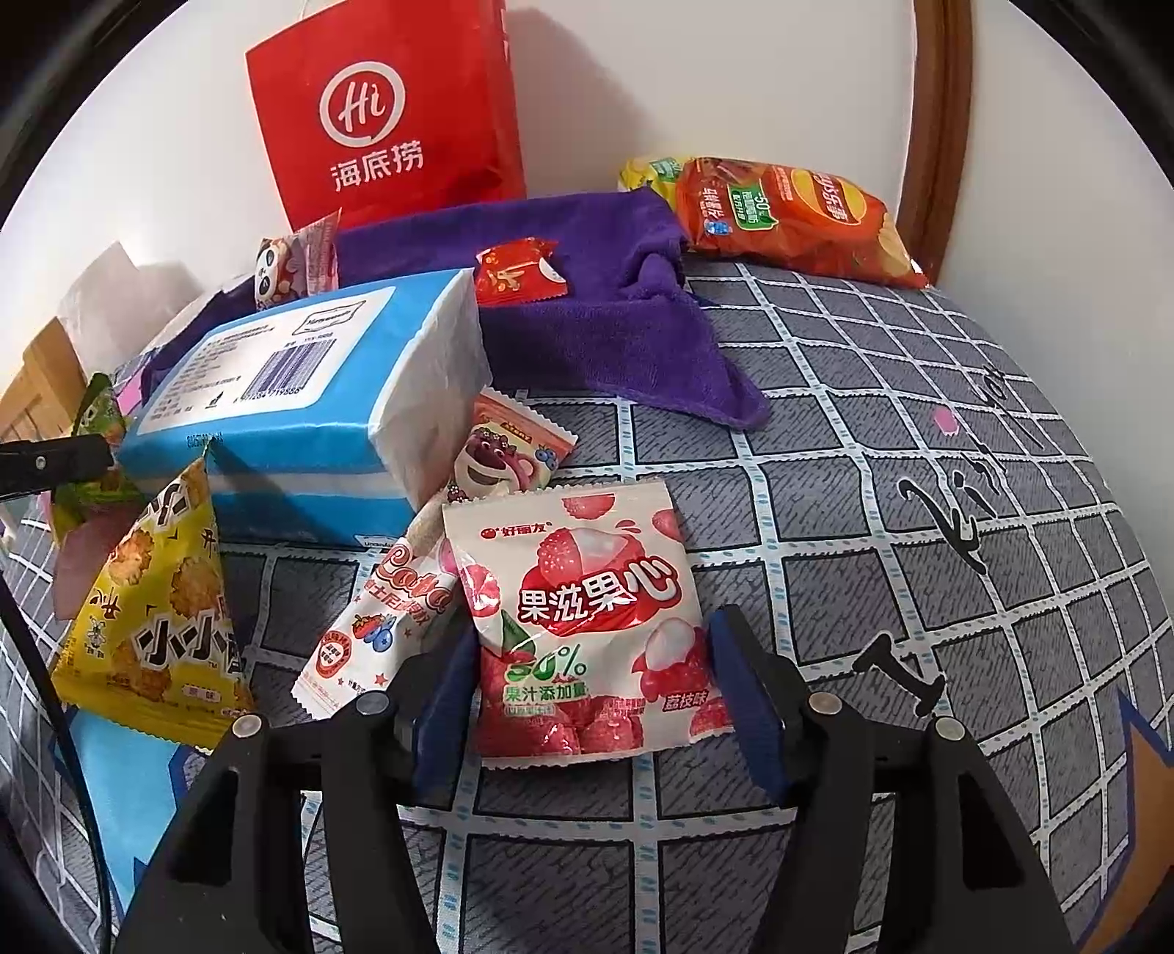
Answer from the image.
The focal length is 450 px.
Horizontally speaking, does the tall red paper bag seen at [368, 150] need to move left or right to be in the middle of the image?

right

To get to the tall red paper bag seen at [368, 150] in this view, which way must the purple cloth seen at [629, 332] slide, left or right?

left

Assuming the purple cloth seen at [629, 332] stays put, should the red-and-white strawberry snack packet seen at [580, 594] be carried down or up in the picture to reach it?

up

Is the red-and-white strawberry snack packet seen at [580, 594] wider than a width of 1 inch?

yes

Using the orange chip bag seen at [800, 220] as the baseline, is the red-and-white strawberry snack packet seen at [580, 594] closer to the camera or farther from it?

closer

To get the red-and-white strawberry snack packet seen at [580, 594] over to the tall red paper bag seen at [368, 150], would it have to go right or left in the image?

left

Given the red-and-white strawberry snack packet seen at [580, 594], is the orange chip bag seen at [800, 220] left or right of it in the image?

right

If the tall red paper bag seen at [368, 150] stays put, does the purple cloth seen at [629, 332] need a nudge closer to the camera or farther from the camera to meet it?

farther

